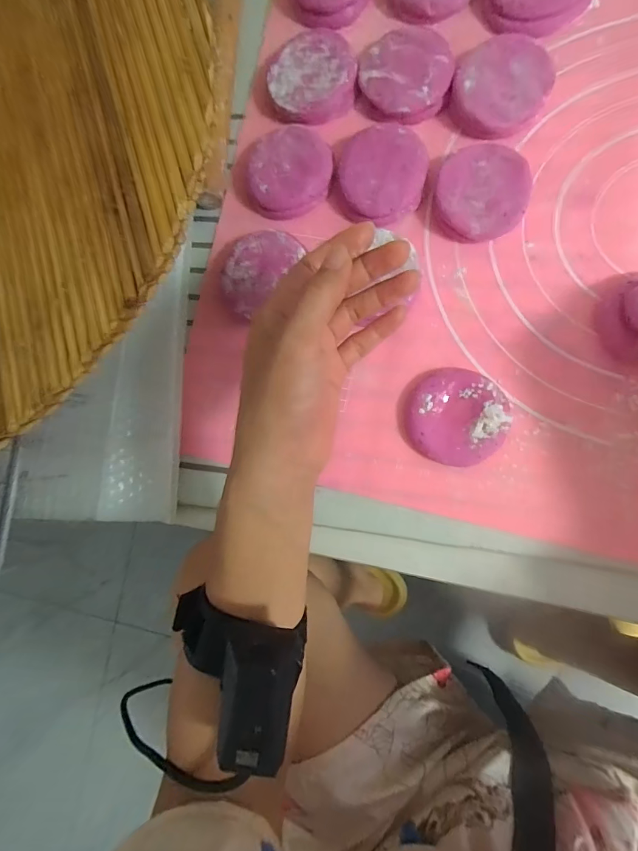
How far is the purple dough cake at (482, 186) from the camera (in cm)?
31.8
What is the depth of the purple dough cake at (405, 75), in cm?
33.9
